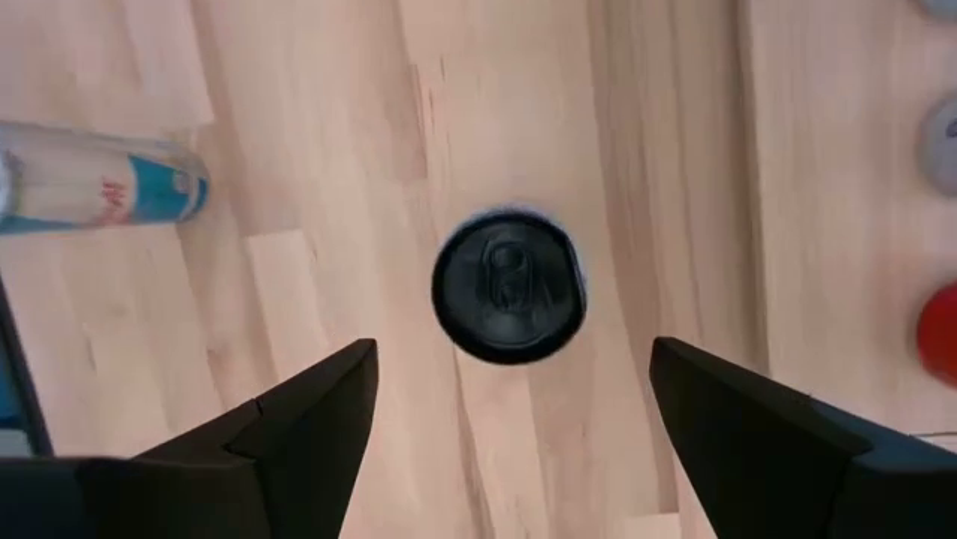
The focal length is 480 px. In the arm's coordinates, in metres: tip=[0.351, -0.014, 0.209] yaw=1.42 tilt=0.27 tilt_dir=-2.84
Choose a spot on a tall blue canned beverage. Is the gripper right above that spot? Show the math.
Tall blue canned beverage: at (84, 180)
Where the gripper would land: (526, 306)
Error right in the picture ≈ -0.219 m
Error up in the picture ≈ 0.050 m
Picture right, in the arm's axes = (cos(yaw), sin(yaw)) = (cos(1.42), sin(1.42)) = (0.150, 0.989)
Picture up, in the arm's axes = (-sin(yaw), cos(yaw)) = (-0.989, 0.150)
Move = error right * picture right + error up * picture up = -0.219 * (0.150, 0.989) + 0.050 * (-0.989, 0.150) = (-0.082, -0.209) m
Target = tip + move = (0.351, -0.014) + (-0.082, -0.209) = (0.269, -0.223) m
Distance to move = sqrt((-0.082)^2 + (-0.209)^2) = 0.225 m
Lined up (within 0.02 m)? 0.225 >= 0.02, so no
